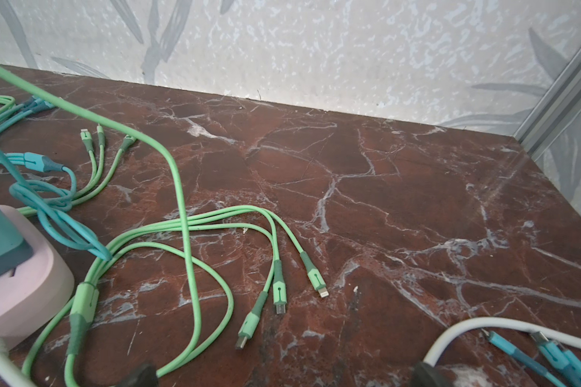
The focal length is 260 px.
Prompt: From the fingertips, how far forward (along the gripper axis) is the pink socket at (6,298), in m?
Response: 0.049 m

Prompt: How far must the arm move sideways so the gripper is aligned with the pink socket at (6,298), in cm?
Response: 15.0 cm to the left

